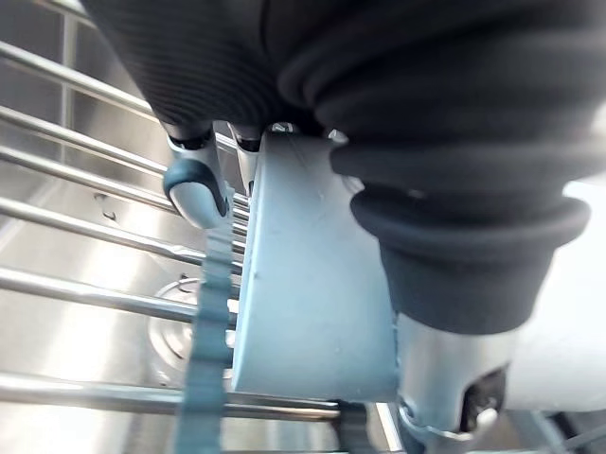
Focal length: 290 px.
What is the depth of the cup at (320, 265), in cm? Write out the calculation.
Physical size ≈ 7.9 cm
Opposite edges: (314, 397), (326, 139)
Size in pixels = √((326 - 314)² + (397 - 139)²) = 258 px
Distance = focal length × physical size / size in pixels = 290 × 7.9 / 258 = 8.9 cm
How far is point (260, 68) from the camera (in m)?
0.067
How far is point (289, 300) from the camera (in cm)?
8.3
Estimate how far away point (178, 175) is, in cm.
12.1
